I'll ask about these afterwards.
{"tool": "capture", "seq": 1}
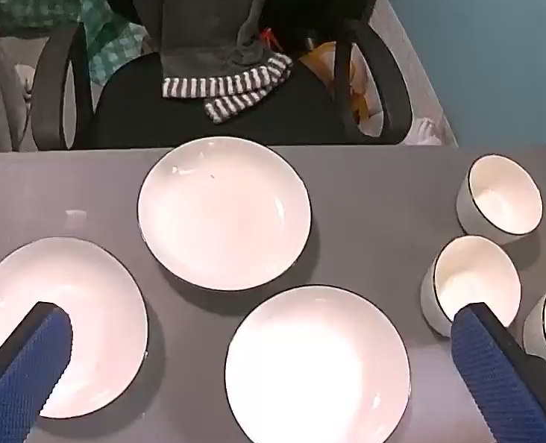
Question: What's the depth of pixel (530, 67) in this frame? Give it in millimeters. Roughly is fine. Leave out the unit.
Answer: 687

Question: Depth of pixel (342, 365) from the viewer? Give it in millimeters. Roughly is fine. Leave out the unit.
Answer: 417

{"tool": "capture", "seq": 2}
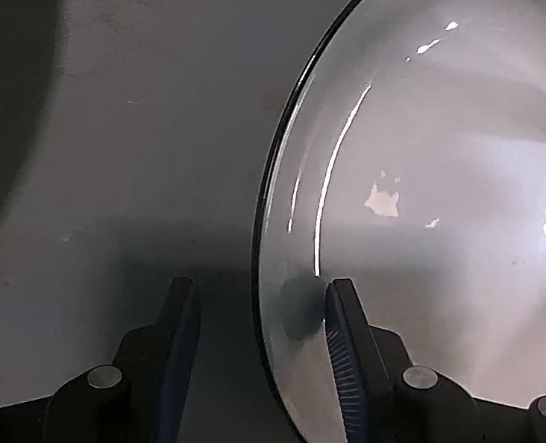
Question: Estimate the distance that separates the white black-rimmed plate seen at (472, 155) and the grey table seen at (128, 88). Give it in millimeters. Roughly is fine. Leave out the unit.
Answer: 98

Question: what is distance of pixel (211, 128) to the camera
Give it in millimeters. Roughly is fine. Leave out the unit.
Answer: 116

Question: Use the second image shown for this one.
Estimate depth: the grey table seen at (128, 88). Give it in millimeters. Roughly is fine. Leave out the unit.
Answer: 108

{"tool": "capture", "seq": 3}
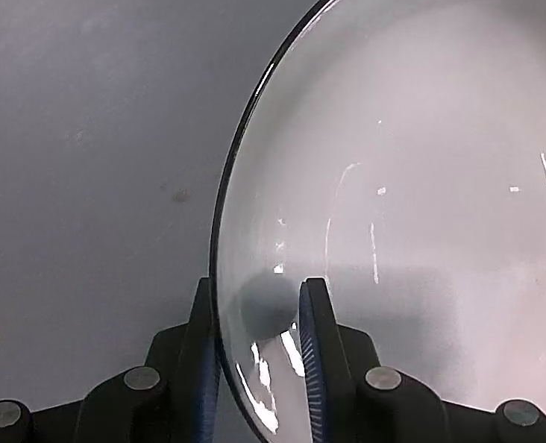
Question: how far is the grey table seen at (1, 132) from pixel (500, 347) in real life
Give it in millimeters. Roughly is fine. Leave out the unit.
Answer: 217

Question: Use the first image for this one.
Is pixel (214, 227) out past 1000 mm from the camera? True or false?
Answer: false

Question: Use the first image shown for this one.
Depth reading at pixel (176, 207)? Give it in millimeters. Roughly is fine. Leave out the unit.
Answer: 457

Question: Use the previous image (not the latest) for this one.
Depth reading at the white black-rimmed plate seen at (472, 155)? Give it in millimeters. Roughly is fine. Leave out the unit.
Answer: 126

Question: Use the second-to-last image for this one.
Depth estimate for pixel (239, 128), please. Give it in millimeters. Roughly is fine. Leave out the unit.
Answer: 117

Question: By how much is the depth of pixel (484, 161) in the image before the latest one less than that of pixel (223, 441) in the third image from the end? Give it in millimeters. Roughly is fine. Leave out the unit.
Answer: 252

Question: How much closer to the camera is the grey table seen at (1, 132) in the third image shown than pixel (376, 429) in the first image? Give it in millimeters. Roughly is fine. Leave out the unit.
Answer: 214

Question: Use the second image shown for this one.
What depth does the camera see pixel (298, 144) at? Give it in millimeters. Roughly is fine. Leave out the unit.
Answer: 108

